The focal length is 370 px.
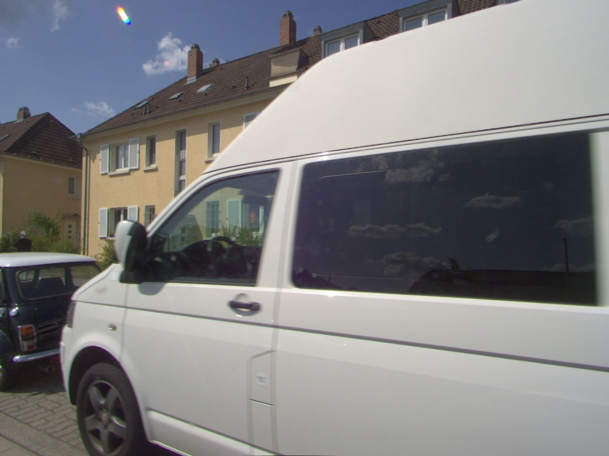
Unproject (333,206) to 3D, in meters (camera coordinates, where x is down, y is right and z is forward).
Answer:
(-0.10, 0.14, 1.89)

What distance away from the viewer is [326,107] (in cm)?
188

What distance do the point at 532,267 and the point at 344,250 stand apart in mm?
1725

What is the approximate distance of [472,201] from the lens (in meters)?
1.43

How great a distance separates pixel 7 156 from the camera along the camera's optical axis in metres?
21.1

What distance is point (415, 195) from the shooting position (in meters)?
1.50

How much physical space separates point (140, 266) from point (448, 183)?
1729mm

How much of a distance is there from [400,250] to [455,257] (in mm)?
205

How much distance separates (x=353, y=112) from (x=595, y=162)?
3.20ft

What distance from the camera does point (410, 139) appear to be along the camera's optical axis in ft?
4.99

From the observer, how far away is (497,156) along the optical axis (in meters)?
1.45

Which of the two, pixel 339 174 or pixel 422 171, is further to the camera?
pixel 339 174

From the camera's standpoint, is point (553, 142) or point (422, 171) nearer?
point (553, 142)

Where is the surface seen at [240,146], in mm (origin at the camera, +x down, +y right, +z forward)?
(-438, -359, 2094)

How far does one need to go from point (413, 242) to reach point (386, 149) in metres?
0.39

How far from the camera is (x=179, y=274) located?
7.45 ft

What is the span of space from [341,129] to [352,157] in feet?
0.70

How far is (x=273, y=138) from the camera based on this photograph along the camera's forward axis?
1.99 meters

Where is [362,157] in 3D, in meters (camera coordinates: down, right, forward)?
(-0.29, 0.25, 1.63)

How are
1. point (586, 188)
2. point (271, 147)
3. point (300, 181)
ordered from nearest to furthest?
point (586, 188)
point (300, 181)
point (271, 147)

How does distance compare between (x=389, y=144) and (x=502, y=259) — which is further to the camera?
(x=389, y=144)

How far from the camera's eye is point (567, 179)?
4.49ft

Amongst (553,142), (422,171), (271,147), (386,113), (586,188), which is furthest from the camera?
(271,147)
